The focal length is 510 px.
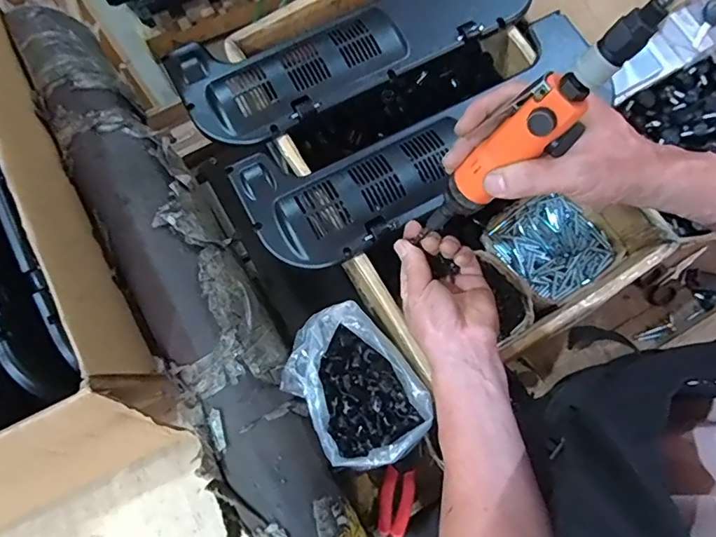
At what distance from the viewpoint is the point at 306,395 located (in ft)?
1.836

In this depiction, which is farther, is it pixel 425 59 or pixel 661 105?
pixel 661 105

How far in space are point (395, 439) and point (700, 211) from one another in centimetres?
36.6

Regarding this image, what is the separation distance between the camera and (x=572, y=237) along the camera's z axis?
0.719 meters

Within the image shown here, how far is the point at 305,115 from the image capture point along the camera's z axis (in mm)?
606

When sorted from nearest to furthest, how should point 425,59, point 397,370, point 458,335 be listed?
point 458,335 → point 397,370 → point 425,59

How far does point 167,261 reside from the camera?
56.7 cm

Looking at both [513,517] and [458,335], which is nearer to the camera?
[513,517]

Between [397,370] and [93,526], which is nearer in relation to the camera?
[397,370]

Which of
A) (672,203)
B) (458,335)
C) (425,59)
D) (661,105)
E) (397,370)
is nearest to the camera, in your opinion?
(672,203)

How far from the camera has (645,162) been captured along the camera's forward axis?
374 mm

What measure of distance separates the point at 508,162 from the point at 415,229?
15.3 centimetres

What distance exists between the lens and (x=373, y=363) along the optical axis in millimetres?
582

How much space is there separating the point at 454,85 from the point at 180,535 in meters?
0.737

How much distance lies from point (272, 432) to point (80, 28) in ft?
1.892

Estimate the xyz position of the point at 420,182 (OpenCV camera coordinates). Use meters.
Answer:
(0.071, -0.099, 0.581)

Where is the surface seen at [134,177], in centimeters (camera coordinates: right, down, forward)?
(-26.1, -10.7, 59.3)

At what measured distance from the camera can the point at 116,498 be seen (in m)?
0.697

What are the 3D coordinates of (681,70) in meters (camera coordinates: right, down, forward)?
(0.482, -0.295, 0.755)

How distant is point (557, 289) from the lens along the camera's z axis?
70.0 cm

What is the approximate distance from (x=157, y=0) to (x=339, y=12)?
3.612ft

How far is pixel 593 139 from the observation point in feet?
1.217

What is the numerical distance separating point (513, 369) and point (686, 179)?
1.329ft
